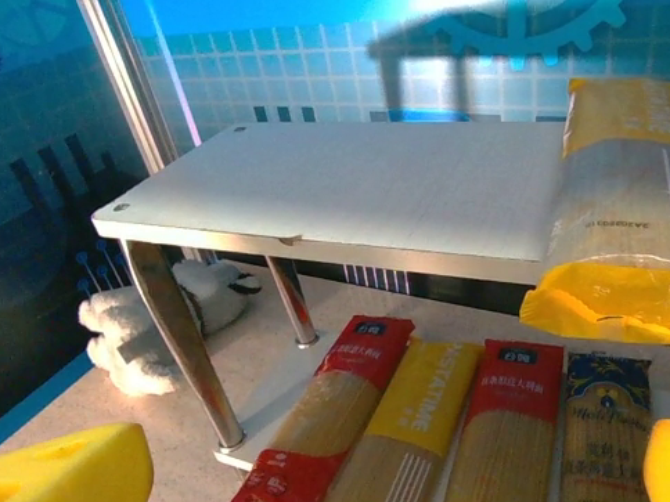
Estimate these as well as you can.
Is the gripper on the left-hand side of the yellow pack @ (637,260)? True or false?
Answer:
True.
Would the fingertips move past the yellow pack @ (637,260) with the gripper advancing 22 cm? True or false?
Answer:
True.
